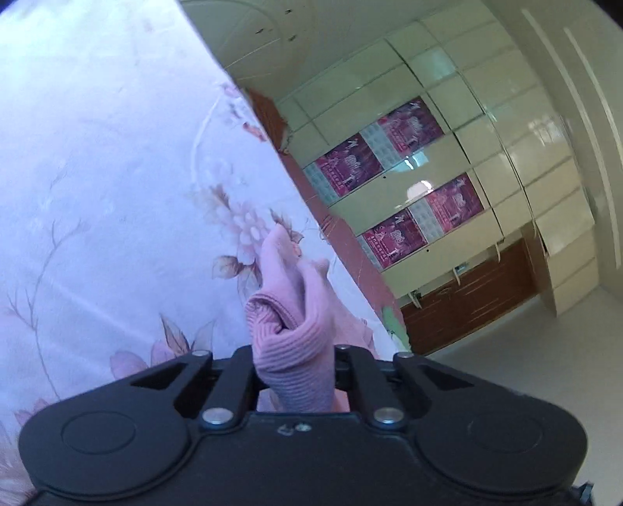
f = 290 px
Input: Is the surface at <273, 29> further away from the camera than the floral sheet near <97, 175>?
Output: Yes.
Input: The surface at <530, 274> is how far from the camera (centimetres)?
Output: Roughly 275.9 centimetres from the viewpoint.
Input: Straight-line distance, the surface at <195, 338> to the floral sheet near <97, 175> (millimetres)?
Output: I'd say 123 millimetres.
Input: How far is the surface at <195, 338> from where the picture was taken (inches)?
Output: That's 6.5 inches.
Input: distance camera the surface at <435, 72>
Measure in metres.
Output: Maybe 1.841 metres.
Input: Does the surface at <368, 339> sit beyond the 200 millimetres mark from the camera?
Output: Yes.
